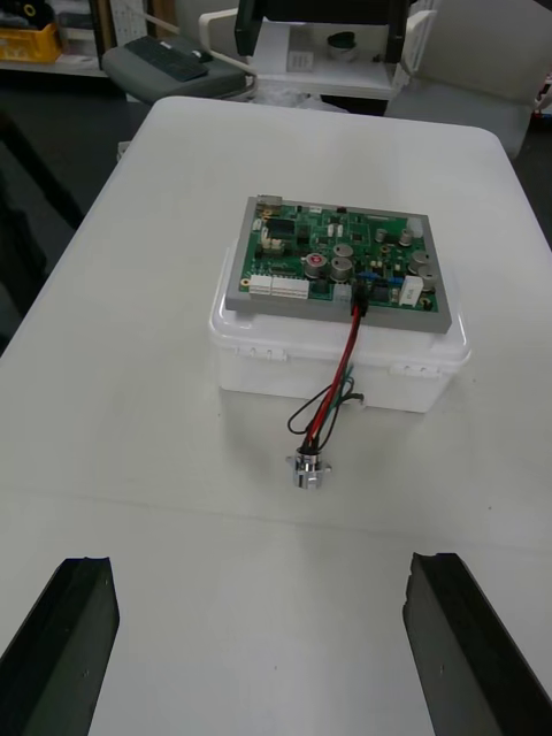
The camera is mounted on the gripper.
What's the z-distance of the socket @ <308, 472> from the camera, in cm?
~38.1 centimeters
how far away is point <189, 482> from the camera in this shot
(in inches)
~16.8 inches
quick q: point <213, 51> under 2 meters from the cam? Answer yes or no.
yes
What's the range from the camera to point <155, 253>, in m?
~0.633 meters
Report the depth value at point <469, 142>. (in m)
~0.915 meters
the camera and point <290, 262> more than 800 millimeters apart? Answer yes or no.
no
